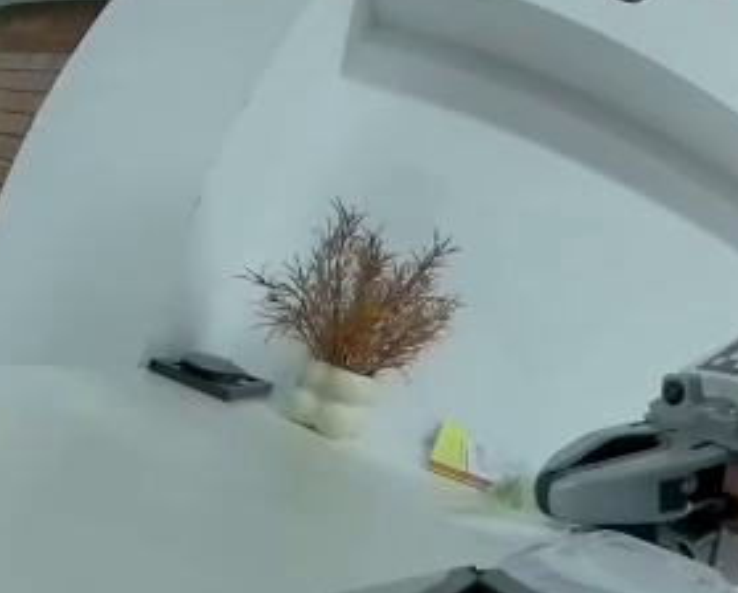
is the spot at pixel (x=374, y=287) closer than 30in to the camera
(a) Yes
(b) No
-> (a)
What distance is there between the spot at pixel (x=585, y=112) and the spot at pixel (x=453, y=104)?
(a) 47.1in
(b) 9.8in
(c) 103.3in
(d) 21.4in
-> (b)
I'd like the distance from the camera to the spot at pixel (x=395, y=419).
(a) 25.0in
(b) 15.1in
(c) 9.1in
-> (a)
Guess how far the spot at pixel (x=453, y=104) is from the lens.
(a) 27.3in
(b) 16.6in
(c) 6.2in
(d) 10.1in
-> (a)
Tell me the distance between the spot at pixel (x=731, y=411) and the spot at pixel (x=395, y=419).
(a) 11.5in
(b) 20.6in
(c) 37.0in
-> (b)
